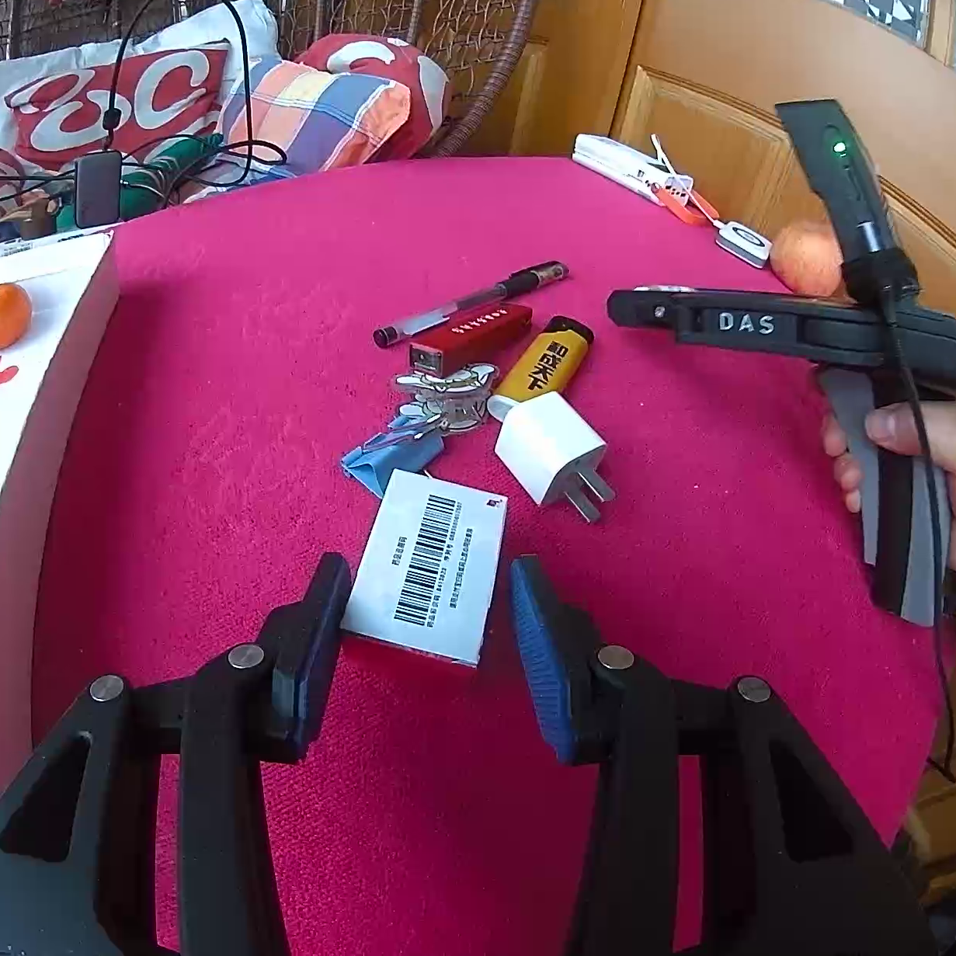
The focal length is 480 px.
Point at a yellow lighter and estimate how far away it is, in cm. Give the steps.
Location: (551, 358)
Endpoints: (520, 356), (562, 388)
Size in the image = √((562 − 520)² + (388 − 356)²) = 53 px
True size ≈ 2.3 cm
Distance = focal length × true size / size in the image = 480 × 2.3 / 53 = 20.8 cm
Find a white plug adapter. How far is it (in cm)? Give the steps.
Location: (547, 446)
Endpoints: (525, 490), (591, 428)
Size in the image = √((591 − 525)² + (490 − 428)²) = 91 px
True size ≈ 3.1 cm
Distance = focal length × true size / size in the image = 480 × 3.1 / 91 = 16.4 cm
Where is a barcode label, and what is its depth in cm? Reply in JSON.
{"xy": [422, 582], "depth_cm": 10.7}
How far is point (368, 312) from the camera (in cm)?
23.0
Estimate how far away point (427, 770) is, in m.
0.11
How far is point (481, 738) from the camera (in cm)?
11.3
